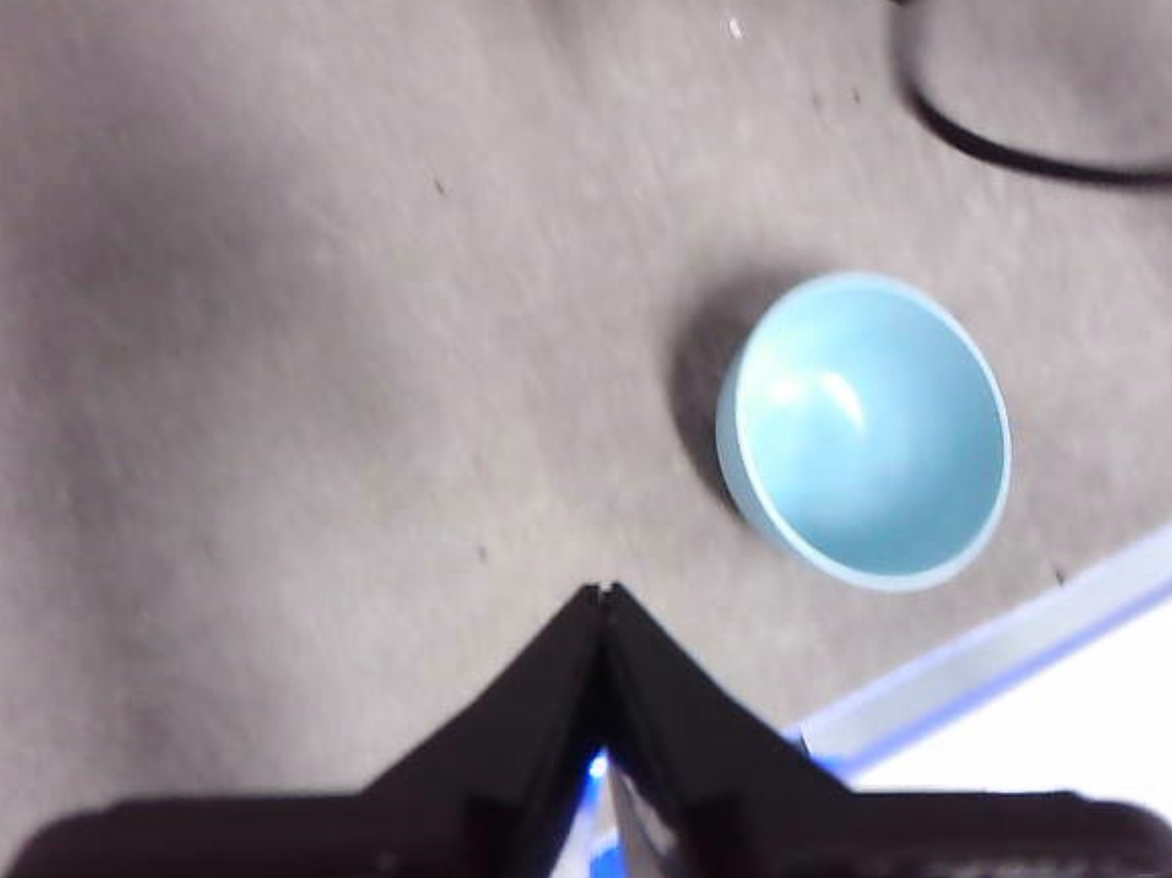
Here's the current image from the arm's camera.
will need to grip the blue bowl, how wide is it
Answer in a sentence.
The breadth of the blue bowl is about 118 mm.
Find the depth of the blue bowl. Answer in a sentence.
Relative to the camera, the blue bowl sits at a depth of 398 mm.
